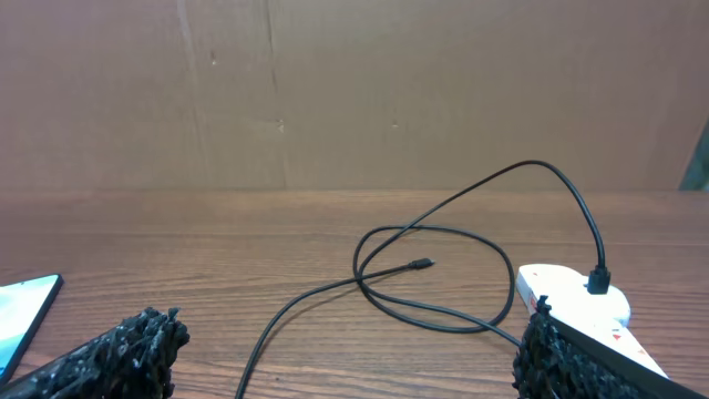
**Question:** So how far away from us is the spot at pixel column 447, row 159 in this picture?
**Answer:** about 61.0cm

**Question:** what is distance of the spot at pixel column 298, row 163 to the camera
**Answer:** about 63.8cm

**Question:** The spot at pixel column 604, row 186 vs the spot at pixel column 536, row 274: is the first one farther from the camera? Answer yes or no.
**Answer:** yes

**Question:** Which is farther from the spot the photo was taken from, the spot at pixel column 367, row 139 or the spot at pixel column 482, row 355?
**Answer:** the spot at pixel column 367, row 139

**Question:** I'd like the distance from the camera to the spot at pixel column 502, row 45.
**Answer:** about 53.3cm

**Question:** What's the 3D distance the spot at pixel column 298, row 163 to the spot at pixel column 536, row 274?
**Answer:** about 41.6cm

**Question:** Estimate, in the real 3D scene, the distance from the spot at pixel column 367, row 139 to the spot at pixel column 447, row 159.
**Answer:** about 13.9cm

